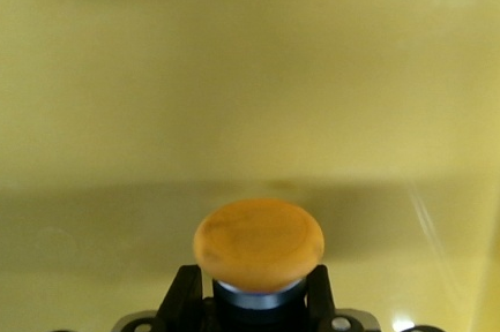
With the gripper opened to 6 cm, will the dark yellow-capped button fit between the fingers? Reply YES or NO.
YES.
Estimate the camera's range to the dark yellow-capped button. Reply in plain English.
13.1 cm.
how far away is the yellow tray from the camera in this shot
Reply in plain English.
14.1 cm, roughly.
